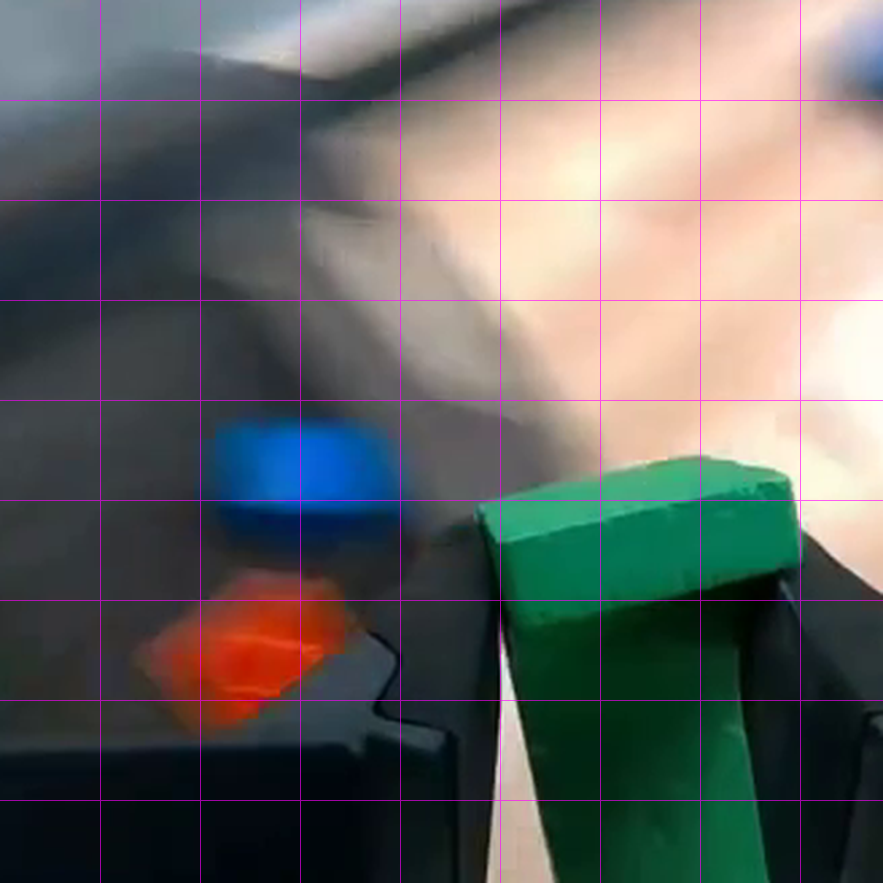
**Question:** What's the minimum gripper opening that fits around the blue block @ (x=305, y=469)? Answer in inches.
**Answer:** 1.7

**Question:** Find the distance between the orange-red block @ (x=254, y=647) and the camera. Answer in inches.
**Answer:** 7.5

